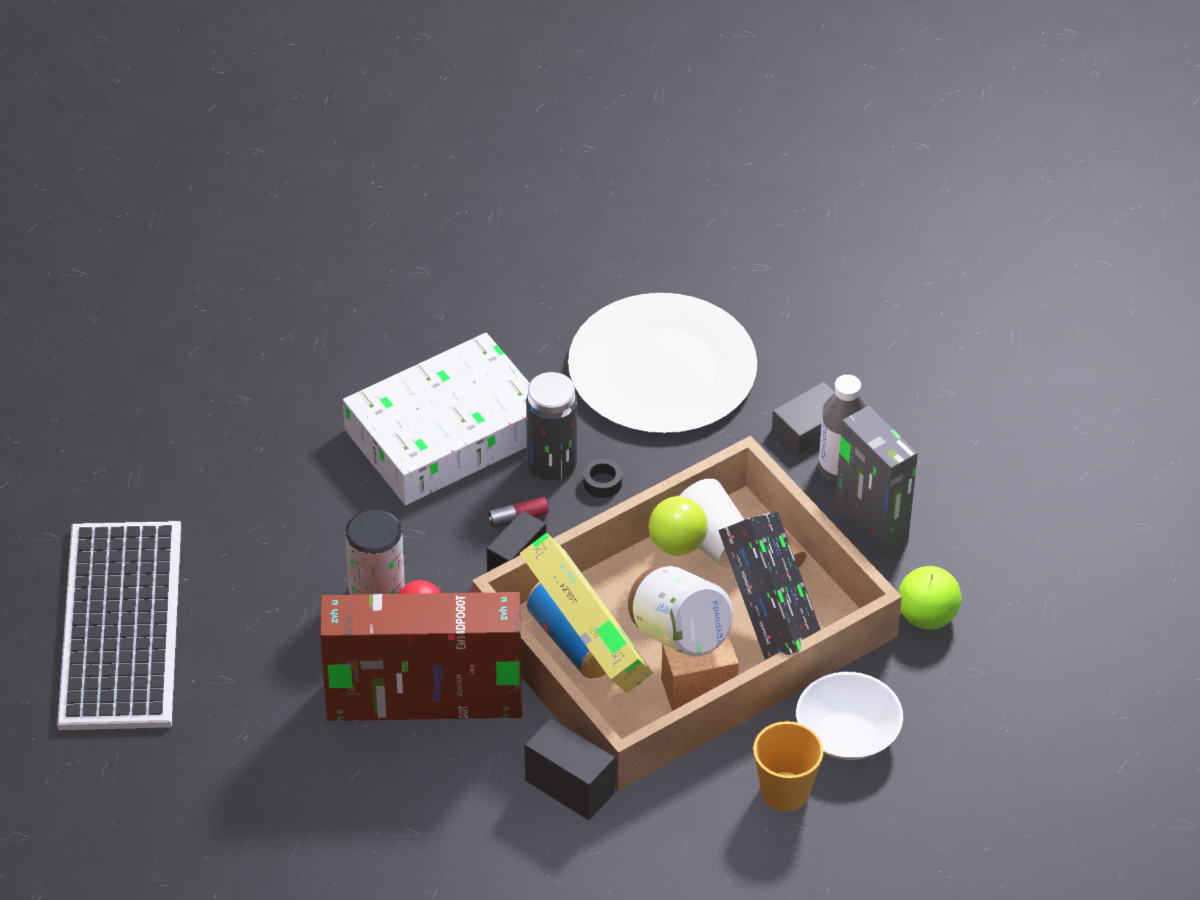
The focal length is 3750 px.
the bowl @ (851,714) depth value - 4.34 m
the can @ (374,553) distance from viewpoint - 4.34 m
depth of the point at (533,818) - 4.24 m
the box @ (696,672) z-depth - 4.29 m
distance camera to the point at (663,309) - 4.75 m
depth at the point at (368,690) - 4.29 m
